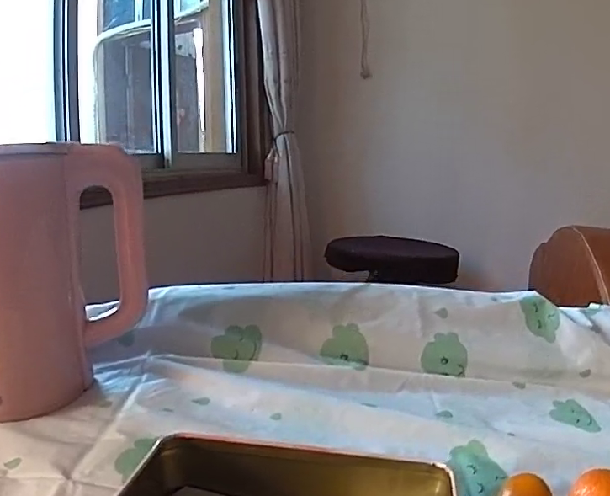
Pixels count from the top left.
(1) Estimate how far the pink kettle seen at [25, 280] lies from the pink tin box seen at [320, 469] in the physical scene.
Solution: 10 inches
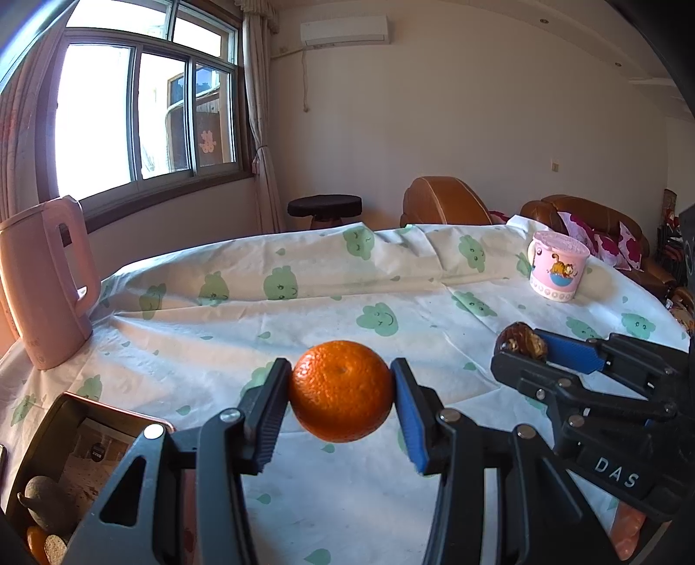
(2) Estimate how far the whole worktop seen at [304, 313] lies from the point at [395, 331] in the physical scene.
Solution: 4 inches
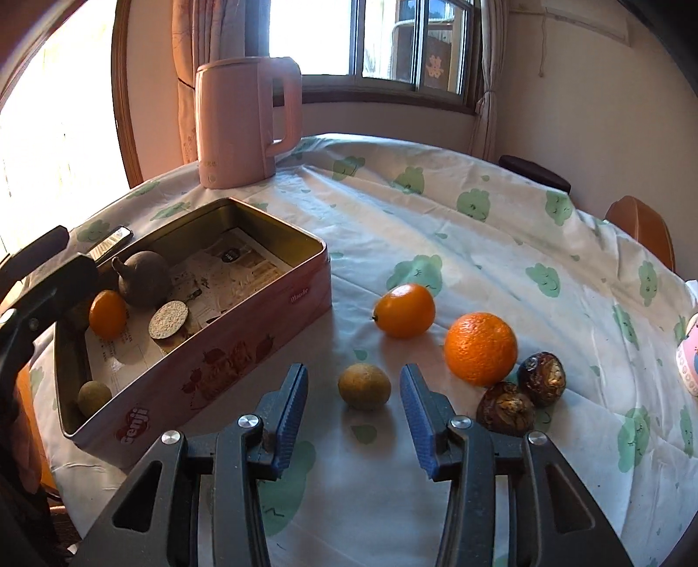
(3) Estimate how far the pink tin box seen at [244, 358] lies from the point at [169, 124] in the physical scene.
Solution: 42 inches
